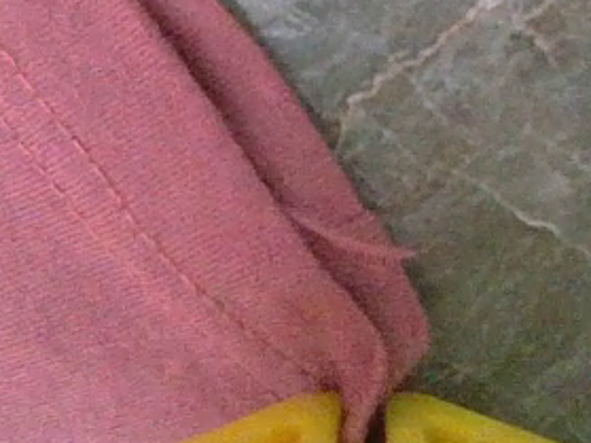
Input: Camera-to-spot at (41,73) range? Use cm. Just the number.
Output: 8
Input: Depth estimate for the spot at (380,198), please. Use cm. Just the number.
Output: 8
Input: How far is the spot at (200,54) from me, looking through this camera? Use cm. Just the number.
Output: 8
Input: Please determine how far apart the spot at (66,227) and the spot at (215,157) are. Use cm. Just the number.
Output: 2
Input: the depth at the spot at (215,157)? Use cm. Just the number.
Output: 8
Input: Let me check the distance from the spot at (41,73) to the spot at (420,130). Use cm. Just the number.
Output: 4
Input: what depth is the spot at (509,87) at
Use cm. Just the number.
Output: 8
